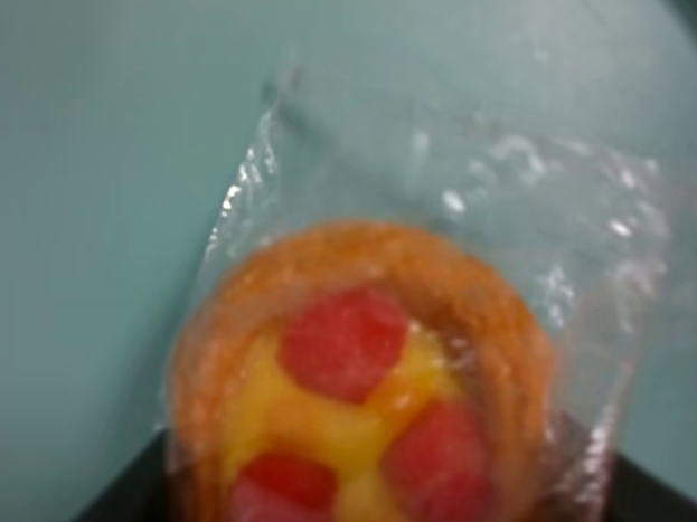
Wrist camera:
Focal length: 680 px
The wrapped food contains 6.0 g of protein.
Along the viewing direction, how far away is pixel (153, 79) (millimeters)? Use a full sentence.
The depth of pixel (153, 79) is 134 millimetres.
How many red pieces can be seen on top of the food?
There are three red pieces.
Report the depth value at the spot @ (103, 160). Use millimeters. Use a full sentence.
From the lens, the spot @ (103, 160) is about 134 millimetres away.
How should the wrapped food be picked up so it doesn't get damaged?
Grip it gently around its outer rim so the soft middle isn't squashed.
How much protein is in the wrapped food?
6.0 g
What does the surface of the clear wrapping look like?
Shiny and crinkled
What's the depth to pixel (84, 41) (millimeters)? Use a full sentence.
The distance between the camera and pixel (84, 41) comes out to 133 millimetres.
